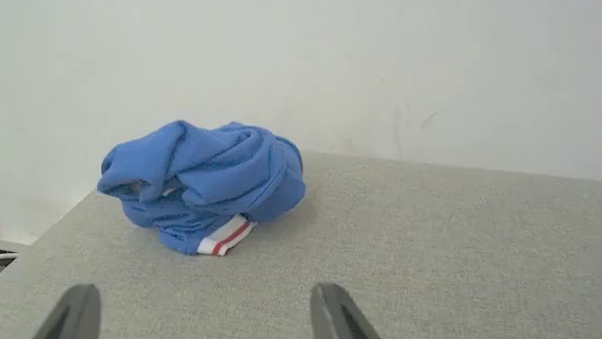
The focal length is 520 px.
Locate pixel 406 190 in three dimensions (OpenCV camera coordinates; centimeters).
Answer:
(8.7, 1.9, 45.8)

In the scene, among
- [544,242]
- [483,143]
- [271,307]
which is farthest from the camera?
[483,143]

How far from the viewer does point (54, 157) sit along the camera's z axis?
0.847m

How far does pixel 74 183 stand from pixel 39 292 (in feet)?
1.845

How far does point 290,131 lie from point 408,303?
438 mm

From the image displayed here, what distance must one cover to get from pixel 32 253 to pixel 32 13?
46.3 centimetres

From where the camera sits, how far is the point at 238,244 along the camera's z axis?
0.382 m

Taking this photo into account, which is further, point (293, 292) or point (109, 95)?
point (109, 95)

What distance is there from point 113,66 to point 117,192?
17.24 inches

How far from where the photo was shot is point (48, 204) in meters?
0.909

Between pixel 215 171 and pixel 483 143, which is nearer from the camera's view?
pixel 215 171

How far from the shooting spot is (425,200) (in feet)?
1.439

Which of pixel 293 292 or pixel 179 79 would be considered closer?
pixel 293 292

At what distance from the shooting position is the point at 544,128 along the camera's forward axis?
2.162ft

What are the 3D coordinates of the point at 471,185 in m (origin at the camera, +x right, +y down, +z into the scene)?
(0.142, 0.015, 0.466)

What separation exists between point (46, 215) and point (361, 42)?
653mm

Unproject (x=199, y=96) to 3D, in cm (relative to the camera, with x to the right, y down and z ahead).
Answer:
(-14.3, -10.2, 73.4)

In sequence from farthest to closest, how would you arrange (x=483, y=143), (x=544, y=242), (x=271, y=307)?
(x=483, y=143) > (x=544, y=242) > (x=271, y=307)

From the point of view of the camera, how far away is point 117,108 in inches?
30.42

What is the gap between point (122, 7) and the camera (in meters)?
0.694

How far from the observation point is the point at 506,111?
66.0 cm

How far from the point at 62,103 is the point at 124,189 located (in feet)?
1.691

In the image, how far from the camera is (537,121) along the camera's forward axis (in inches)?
25.88
